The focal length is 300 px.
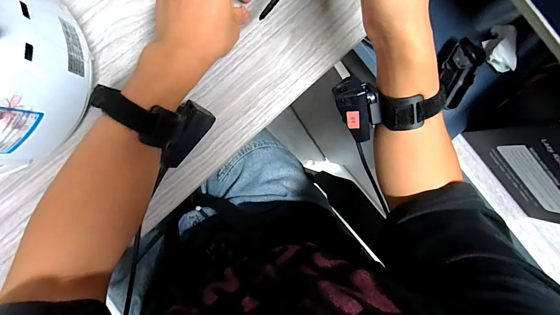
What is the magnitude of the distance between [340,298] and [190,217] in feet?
1.160

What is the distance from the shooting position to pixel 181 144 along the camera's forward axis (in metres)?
0.309

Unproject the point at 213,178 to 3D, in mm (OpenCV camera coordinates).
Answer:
(-128, 41, 575)

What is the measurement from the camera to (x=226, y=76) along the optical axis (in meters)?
0.345

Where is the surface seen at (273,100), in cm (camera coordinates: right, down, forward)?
(-0.8, -6.7, 35.1)

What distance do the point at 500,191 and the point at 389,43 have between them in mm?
399

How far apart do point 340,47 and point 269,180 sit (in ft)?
0.863

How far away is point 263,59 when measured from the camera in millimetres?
347

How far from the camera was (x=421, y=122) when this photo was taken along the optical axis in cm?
28.7

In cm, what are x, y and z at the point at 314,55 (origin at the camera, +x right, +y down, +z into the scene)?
(4.1, -12.0, 35.4)

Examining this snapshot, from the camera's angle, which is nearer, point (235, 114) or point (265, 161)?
point (235, 114)

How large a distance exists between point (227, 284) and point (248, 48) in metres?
0.277

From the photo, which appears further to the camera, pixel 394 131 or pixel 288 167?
pixel 288 167

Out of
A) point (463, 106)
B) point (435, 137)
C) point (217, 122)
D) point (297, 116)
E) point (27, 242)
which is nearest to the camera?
point (27, 242)

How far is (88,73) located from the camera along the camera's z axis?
0.296m

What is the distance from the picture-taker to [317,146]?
1.122m

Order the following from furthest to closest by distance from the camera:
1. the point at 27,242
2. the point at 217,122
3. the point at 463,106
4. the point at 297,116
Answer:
the point at 297,116, the point at 463,106, the point at 217,122, the point at 27,242

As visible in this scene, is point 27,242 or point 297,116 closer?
point 27,242

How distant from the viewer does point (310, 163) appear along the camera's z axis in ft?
3.737

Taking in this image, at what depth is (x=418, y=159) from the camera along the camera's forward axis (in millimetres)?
305

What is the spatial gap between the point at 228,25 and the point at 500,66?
1.415ft

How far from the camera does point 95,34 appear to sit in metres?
0.332

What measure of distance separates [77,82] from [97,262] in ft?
0.540
